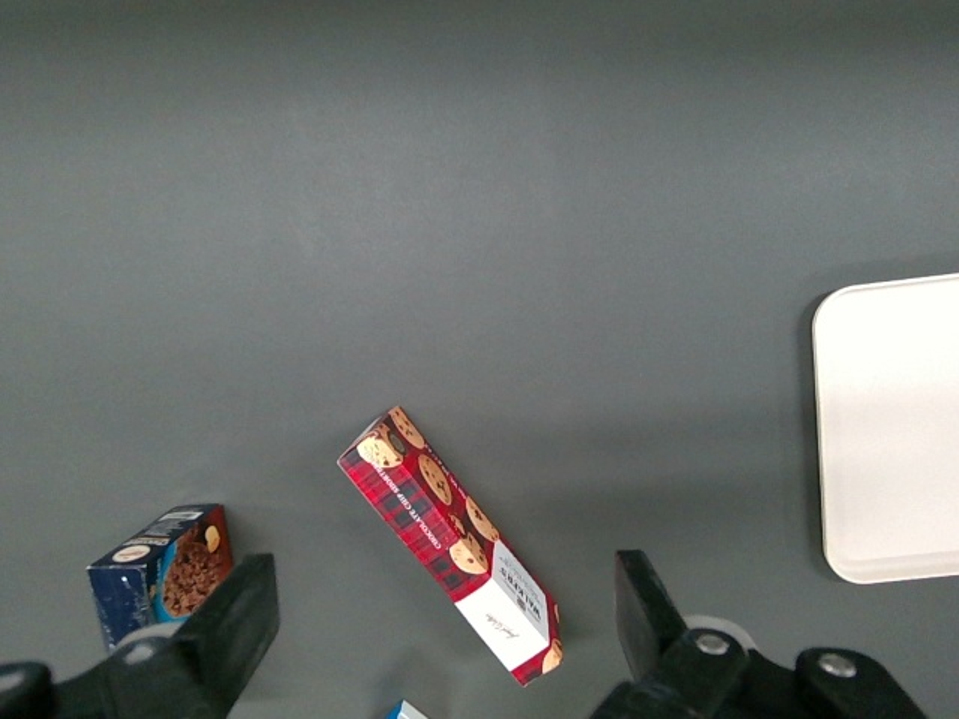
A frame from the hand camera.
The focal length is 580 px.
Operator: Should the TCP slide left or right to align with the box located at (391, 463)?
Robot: Left
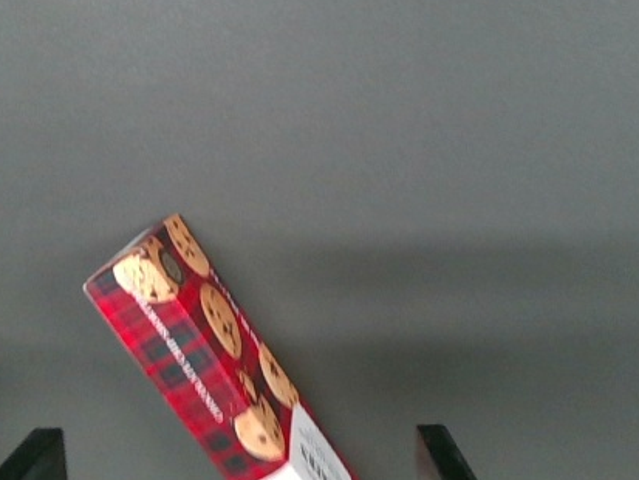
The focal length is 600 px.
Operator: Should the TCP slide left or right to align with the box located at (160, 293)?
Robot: Left
